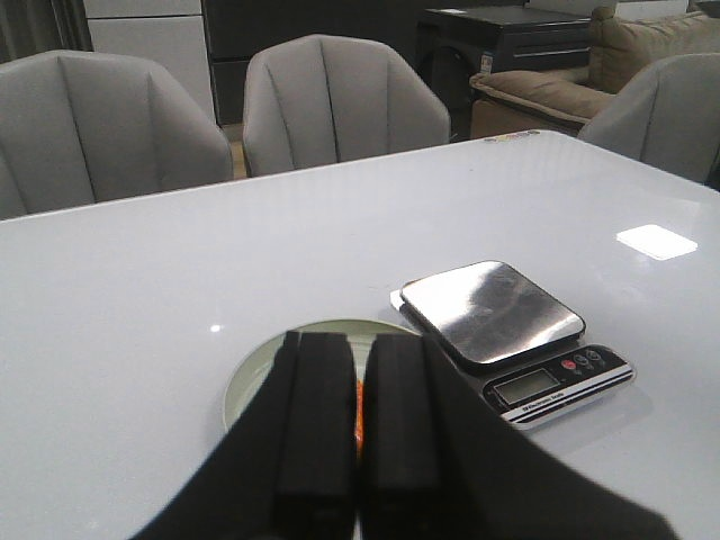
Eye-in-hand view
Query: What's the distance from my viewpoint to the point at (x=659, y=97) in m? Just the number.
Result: 1.088
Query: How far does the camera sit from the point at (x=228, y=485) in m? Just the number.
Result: 0.070
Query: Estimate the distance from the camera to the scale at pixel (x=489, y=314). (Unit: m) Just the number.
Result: 0.526
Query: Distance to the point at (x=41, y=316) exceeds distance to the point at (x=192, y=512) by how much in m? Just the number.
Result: 0.524
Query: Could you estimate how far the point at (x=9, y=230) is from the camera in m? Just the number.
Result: 0.765
